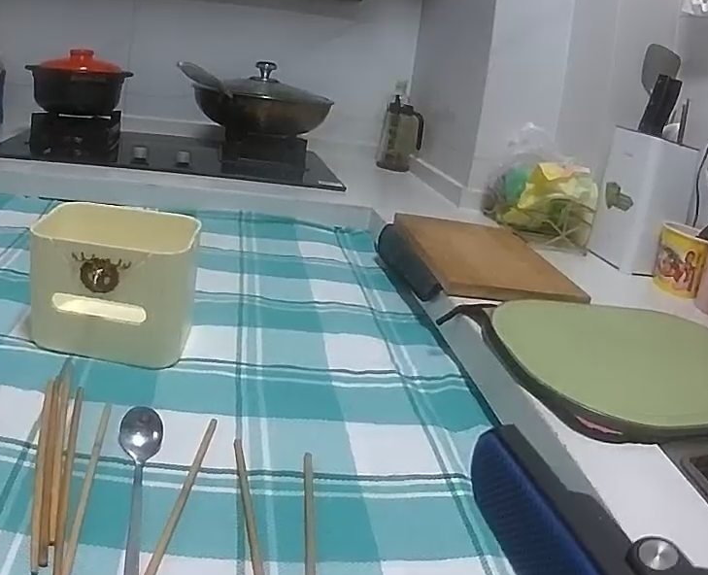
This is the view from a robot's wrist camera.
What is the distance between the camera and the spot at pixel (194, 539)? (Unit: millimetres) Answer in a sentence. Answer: The spot at pixel (194, 539) sits 371 mm from the camera.
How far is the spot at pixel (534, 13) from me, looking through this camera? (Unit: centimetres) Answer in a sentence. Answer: The spot at pixel (534, 13) lies at roughly 111.8 cm from the camera.
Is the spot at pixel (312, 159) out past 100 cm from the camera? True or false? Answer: true
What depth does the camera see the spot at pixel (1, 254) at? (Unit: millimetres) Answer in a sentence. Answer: In this image, the depth of the spot at pixel (1, 254) is roughly 720 mm.
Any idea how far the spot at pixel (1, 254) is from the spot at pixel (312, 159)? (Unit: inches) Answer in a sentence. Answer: Measured in 3D, the distance from the spot at pixel (1, 254) to the spot at pixel (312, 159) is 33.3 in.
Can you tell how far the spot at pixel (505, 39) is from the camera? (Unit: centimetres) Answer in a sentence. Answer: The range from the camera to the spot at pixel (505, 39) is 112.7 cm.
